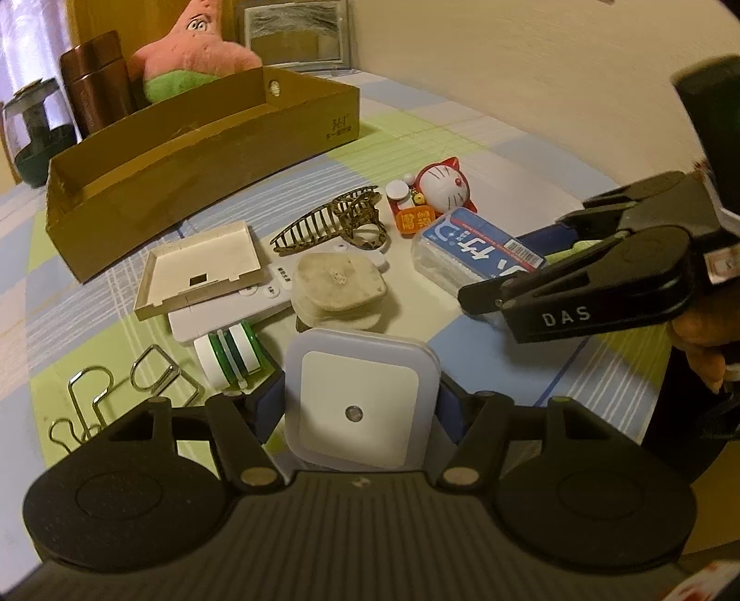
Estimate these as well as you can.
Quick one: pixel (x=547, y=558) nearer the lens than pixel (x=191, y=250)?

Yes.

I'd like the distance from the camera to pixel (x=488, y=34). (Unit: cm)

37.7 centimetres.

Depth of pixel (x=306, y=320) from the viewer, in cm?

17.7 centimetres.

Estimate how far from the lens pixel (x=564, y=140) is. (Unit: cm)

39.2 centimetres.

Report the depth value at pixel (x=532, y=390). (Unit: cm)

18.0 centimetres.

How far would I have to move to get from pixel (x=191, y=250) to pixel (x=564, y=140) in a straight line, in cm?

48.1 centimetres.

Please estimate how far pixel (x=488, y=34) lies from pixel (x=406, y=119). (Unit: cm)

19.7 centimetres.

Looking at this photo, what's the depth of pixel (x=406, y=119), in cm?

42.7 centimetres.

